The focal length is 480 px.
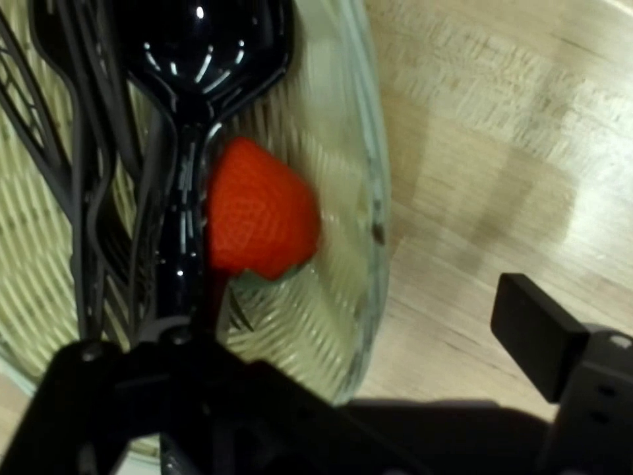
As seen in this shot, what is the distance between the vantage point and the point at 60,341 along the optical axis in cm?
19.6

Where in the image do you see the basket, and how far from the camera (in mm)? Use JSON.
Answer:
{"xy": [379, 190], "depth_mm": 127}

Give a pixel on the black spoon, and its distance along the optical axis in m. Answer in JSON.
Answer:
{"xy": [190, 136], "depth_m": 0.146}

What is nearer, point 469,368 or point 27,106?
point 27,106

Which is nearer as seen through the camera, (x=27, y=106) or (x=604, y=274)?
(x=27, y=106)

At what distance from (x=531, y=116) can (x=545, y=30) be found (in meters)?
0.03

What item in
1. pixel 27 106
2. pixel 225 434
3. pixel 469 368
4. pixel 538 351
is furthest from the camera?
pixel 469 368

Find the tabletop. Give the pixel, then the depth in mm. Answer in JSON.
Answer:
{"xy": [481, 132], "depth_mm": 169}

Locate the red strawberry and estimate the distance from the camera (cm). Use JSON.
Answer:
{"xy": [262, 211], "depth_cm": 15.5}

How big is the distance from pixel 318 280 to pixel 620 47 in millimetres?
122

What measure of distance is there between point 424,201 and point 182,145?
90 millimetres

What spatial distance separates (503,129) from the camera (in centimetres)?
16.8

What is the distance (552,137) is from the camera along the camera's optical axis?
0.17m

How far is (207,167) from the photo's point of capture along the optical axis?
150mm

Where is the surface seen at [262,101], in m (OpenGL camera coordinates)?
(-0.019, 0.049, -0.172)

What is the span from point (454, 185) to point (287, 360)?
0.09 metres

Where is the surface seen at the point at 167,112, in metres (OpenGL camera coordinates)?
(-0.045, 0.038, -0.144)

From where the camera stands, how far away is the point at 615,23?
0.495ft

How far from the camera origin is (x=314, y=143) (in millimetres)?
172

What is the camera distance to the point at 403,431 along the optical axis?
87 millimetres

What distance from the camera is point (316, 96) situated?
164 mm
